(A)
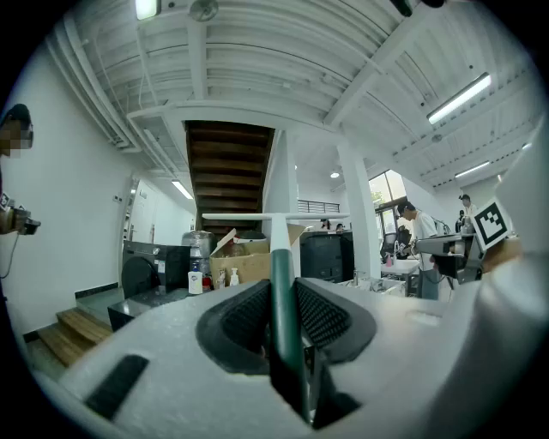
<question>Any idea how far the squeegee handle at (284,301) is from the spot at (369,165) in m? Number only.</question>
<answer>6.64</answer>
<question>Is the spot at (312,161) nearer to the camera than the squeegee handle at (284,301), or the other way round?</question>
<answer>squeegee handle at (284,301)</answer>
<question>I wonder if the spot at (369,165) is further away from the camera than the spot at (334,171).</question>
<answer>No.</answer>
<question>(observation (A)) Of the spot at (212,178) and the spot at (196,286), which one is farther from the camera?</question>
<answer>spot at (212,178)</answer>
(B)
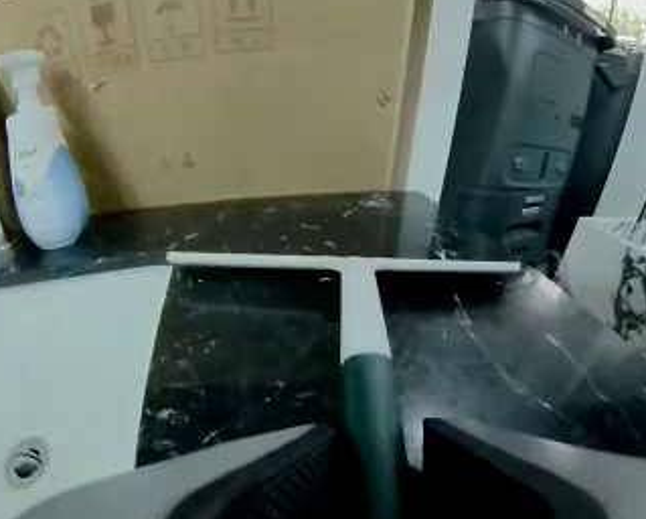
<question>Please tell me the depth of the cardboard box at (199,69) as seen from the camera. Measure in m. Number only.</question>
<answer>0.25</answer>
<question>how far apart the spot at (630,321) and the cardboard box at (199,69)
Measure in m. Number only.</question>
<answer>0.78</answer>
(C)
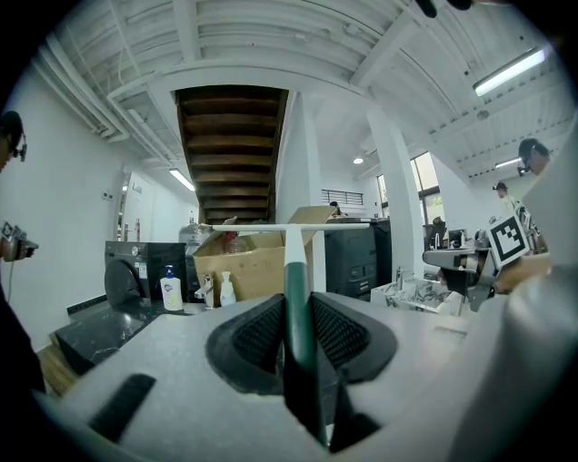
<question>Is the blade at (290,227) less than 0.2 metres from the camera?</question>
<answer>Yes.</answer>
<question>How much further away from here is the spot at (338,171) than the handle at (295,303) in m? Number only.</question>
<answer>6.35</answer>
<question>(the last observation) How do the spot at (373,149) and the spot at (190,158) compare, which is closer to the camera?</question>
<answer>spot at (190,158)</answer>
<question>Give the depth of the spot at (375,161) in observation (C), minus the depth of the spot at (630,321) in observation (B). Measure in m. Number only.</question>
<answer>4.77</answer>
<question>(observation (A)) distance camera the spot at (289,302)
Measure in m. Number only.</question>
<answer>0.09</answer>
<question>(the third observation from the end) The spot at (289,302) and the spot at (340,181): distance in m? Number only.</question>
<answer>7.62</answer>
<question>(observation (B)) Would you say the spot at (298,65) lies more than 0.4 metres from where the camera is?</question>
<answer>No.</answer>
